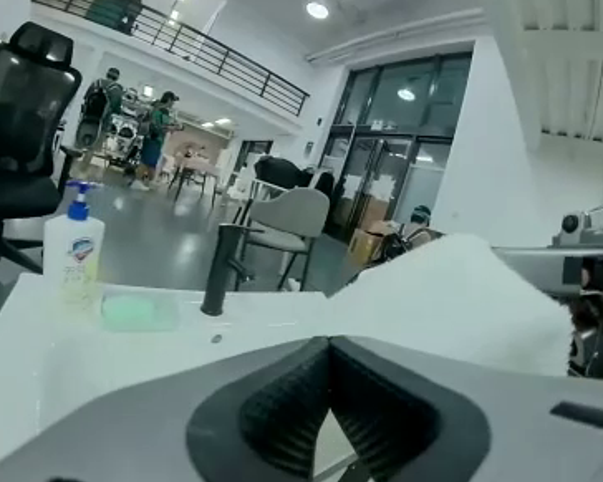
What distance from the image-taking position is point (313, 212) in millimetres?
1440

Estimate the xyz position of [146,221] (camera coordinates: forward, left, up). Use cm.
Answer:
(246.8, 165.1, 18.1)

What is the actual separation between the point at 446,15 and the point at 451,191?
3432 mm

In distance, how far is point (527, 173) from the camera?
2619 millimetres

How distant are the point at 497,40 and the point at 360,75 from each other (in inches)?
213.90

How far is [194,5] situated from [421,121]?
6116mm

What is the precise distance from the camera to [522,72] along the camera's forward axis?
139.1 cm

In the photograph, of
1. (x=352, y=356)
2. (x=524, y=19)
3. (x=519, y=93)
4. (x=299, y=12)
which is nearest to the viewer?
(x=352, y=356)

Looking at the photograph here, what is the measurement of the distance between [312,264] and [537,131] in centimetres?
327.5

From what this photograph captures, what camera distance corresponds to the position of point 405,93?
471.5 cm

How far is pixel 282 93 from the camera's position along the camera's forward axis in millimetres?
6362

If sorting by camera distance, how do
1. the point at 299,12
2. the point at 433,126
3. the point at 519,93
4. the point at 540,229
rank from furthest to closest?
1. the point at 299,12
2. the point at 433,126
3. the point at 540,229
4. the point at 519,93

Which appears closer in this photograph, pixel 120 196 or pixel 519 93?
pixel 519 93

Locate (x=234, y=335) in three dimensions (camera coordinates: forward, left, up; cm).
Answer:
(45.9, 12.6, -17.8)

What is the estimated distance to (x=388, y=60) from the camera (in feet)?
16.035

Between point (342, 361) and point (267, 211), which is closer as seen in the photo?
point (342, 361)

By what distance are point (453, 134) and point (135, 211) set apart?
4.968 m

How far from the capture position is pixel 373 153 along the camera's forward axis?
5.138 meters

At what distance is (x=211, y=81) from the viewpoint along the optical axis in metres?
5.163

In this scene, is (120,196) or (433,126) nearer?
(120,196)

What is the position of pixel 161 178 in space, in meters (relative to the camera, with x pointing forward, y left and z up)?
(4.583, 2.803, 1.194)

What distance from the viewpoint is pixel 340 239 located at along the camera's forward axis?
5.609 m

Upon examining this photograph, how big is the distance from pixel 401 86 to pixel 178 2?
19.100ft
